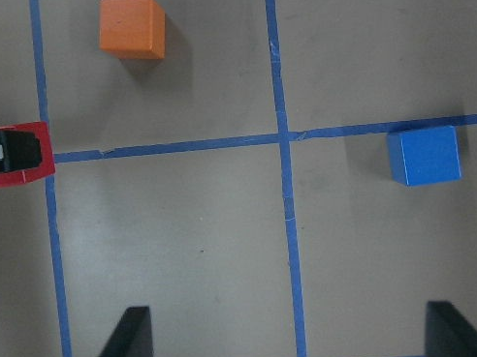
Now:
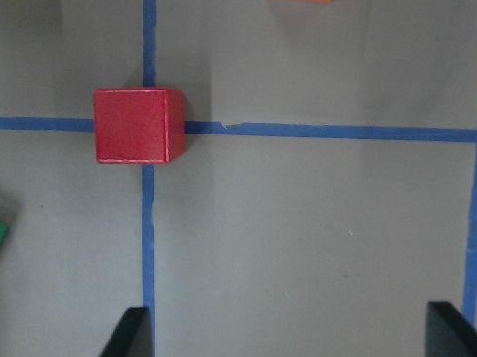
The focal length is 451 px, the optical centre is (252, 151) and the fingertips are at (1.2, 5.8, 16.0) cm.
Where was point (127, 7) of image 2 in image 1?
[24, 76]
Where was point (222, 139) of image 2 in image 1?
[101, 162]
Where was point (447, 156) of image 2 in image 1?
[260, 154]
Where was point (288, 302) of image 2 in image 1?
[163, 276]
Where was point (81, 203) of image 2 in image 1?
[4, 223]
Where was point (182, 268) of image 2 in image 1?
[82, 262]
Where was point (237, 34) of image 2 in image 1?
[102, 87]
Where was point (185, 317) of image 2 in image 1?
[88, 300]
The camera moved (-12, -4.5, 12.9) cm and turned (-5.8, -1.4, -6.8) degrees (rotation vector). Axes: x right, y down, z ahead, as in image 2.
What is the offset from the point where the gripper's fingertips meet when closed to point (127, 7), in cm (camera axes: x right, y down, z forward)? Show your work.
In image 1: (24, 76)
Lens distortion: small
With the camera's turn undone = (24, 76) rotated by (5.8, 1.4, 6.8) degrees = (45, 3)
Shift in x = 45 - 127 = -82 px
Pixels from centre = 45 - 252 = -207 px
Depth = (focal length * move right - pixels from centre * move ahead) / shift = (451 * (-12) - (-207) * 12.9) / (-82) = (-5412 - (-2670.3)) / (-82) = -2741.7 / (-82) = 33.4 cm
Right of the camera = (x - centre x) * depth / focal length = (127 - 252) * 33.4 / 451 = -9.3 cm
Down from the camera = (y - centre y) * depth / focal length = (7 - 151) * 33.4 / 451 = -10.7 cm
Offset = (right, down, depth) - fingertips = (-9.3, -10.7, 33.4) - (1.2, 5.8, 16.0) = (-10.5, -16.5, 17.4) cm
Between the fingers? no
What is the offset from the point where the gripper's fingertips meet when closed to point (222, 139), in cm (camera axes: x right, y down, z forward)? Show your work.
In image 1: (101, 162)
Lens distortion: small
With the camera's turn undone = (101, 162) rotated by (5.8, 1.4, 6.8) degrees = (115, 99)
Shift in x = 115 - 222 = -107 px
Pixels from centre = 115 - 252 = -137 px
Depth = (focal length * move right - pixels from centre * move ahead) / shift = (451 * (-12) - (-137) * 12.9) / (-107) = (-5412 - (-1767.3)) / (-107) = -3644.7 / (-107) = 34.1 cm
Right of the camera = (x - centre x) * depth / focal length = (222 - 252) * 34.1 / 451 = -2.3 cm
Down from the camera = (y - centre y) * depth / focal length = (139 - 151) * 34.1 / 451 = -0.9 cm
Offset = (right, down, depth) - fingertips = (-2.3, -0.9, 34.1) - (1.2, 5.8, 16.0) = (-3.5, -6.7, 18.1) cm
Between the fingers? no
